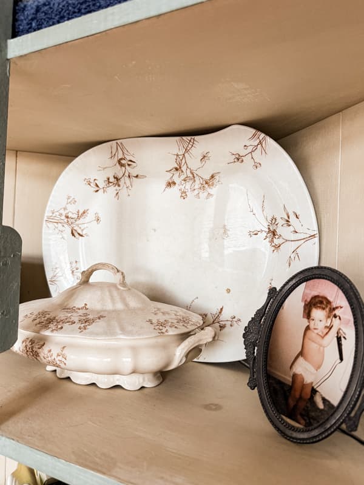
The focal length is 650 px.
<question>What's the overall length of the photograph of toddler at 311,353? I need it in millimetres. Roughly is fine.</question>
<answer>I'd guess 161 millimeters.</answer>
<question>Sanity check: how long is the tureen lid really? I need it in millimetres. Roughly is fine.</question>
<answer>I make the tureen lid about 229 millimeters.</answer>
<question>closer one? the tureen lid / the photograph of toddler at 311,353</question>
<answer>The photograph of toddler.</answer>
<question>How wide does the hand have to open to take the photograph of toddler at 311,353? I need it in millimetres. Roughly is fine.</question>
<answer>Just about 91 millimeters.</answer>
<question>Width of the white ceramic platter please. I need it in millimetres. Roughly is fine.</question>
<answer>Just about 408 millimeters.</answer>
